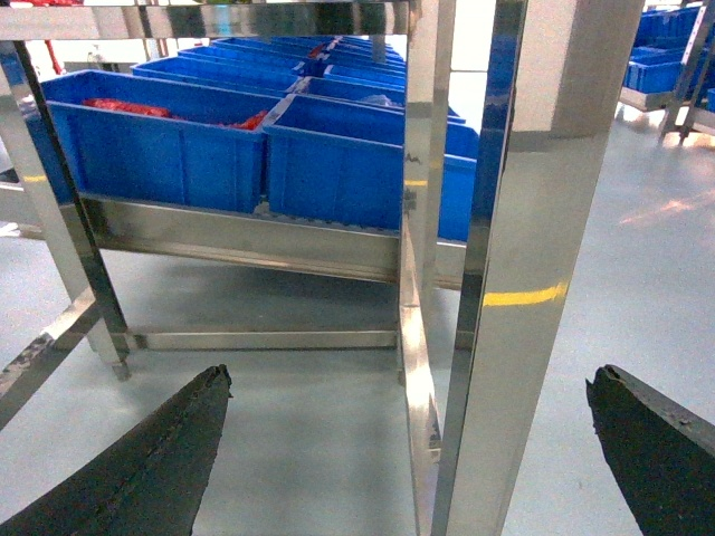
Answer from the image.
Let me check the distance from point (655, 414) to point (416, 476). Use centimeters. 47.0 centimetres
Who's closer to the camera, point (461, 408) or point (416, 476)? Point (461, 408)
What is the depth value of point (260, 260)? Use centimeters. 87.8 centimetres
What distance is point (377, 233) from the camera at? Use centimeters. 85.9 centimetres
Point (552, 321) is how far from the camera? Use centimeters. 19.8 centimetres
